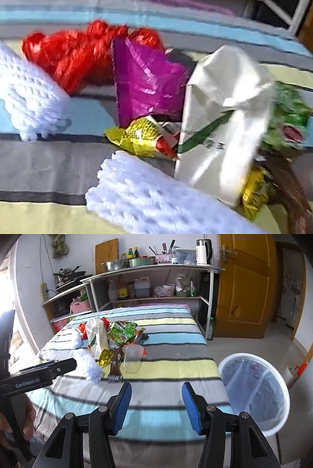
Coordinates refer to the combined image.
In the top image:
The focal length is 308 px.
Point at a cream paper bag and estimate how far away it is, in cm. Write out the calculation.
Pixel: (225, 121)
Edges: (184, 107), (261, 137)
Apparent size = sqrt((261 - 184)^2 + (137 - 107)^2) = 83 px
Actual size ≈ 4.6 cm
Distance from the camera = focal length * actual size / apparent size = 308 * 4.6 / 83 = 17.1 cm
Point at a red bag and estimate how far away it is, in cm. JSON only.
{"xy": [75, 51], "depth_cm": 22.6}
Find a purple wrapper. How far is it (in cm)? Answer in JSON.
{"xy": [145, 81], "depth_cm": 19.3}
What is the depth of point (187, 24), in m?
0.395
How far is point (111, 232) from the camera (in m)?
0.162
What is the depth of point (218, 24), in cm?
42.2
